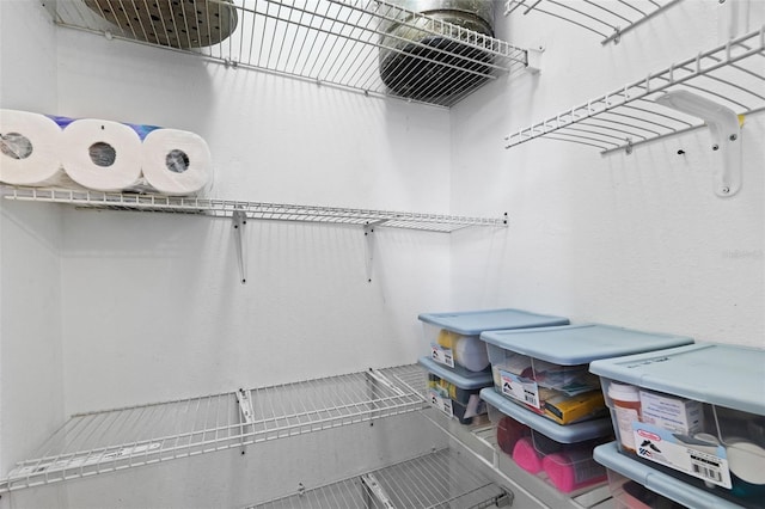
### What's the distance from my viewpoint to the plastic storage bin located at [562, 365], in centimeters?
Roughly 51.8 centimeters.

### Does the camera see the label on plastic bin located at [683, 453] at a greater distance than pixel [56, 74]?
No

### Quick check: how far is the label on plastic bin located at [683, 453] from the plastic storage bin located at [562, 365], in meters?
Roughly 0.146 meters in a straight line.

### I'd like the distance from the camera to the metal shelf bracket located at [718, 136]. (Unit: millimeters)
Depth: 531 millimeters.

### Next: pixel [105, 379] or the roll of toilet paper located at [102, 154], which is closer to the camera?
Should be the roll of toilet paper located at [102, 154].

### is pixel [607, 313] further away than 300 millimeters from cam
Yes

